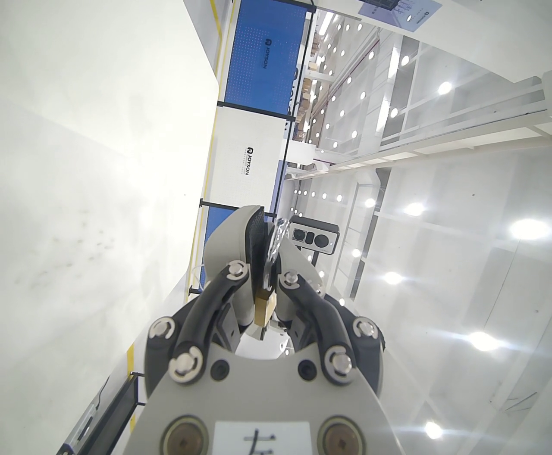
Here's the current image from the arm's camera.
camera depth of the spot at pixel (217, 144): 9.7 ft
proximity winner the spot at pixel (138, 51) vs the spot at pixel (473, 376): The spot at pixel (138, 51)
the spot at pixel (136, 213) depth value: 1.0 ft
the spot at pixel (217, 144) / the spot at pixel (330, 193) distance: 27.5 ft
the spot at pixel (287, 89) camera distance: 9.1 ft
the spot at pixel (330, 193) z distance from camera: 34.1 ft
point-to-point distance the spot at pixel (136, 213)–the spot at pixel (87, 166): 0.4 ft
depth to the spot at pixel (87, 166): 0.6 ft
